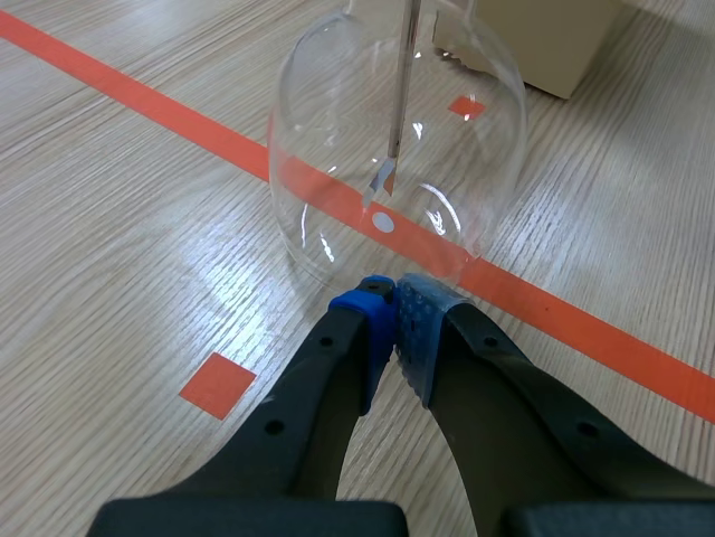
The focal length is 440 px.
Tell me the distance between the camera and the spot at pixel column 259, row 451. Measure in centimetres. No need to be exact. Answer in JSON.

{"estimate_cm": 7}

Please tell me whether the spot at pixel column 155, row 204 or the spot at pixel column 487, row 354 is farther from the camera. Answer in JSON.

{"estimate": "spot at pixel column 155, row 204"}

Between the spot at pixel column 600, row 398 and the spot at pixel column 506, row 426, which is further from where the shot was taken? Answer in JSON.

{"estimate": "spot at pixel column 600, row 398"}

How far into the scene is the spot at pixel column 77, row 473, counting from the camera, in centimetres? No need to be exact. Answer in JSON.

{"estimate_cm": 14}

Guess how far the spot at pixel column 507, row 194 is from the lens. Measure in centimetres. No need to be exact. Answer in JSON.

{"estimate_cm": 22}

